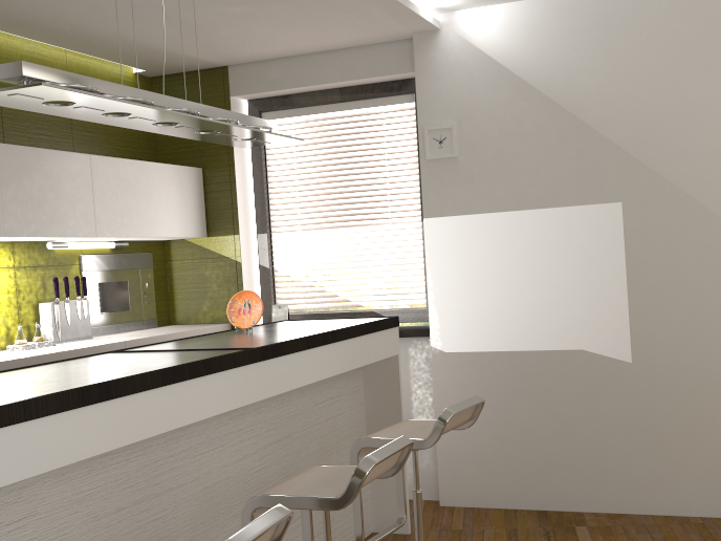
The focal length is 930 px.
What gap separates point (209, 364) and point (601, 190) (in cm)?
258

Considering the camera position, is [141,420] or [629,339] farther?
[629,339]

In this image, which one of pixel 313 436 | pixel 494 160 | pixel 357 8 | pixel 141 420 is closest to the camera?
pixel 141 420

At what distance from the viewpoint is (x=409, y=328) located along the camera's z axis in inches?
212

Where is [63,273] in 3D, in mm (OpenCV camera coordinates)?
(-1625, 17, 5164)

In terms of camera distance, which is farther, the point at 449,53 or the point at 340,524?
the point at 449,53

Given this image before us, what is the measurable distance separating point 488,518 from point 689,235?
1824 millimetres

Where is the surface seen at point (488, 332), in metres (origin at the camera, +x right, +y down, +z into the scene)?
(0.71, 0.35, 5.11)

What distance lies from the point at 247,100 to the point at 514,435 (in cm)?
267

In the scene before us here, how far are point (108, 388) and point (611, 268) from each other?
3015 millimetres

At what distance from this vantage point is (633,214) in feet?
15.7

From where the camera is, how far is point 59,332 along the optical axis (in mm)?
4883

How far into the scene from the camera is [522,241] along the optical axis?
5015 millimetres

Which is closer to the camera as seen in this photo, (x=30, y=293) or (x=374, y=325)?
(x=374, y=325)

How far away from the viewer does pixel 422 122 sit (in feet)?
17.1

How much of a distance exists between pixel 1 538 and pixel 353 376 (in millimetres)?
2401

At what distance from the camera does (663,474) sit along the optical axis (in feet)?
15.6

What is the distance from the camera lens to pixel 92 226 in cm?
490

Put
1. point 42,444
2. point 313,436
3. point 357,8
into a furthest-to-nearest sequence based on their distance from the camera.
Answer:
1. point 357,8
2. point 313,436
3. point 42,444

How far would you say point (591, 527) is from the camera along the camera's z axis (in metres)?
4.64

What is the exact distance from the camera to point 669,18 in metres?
4.69

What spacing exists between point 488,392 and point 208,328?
1.73m

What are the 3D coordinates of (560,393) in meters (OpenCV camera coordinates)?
(1.08, 0.67, 4.96)
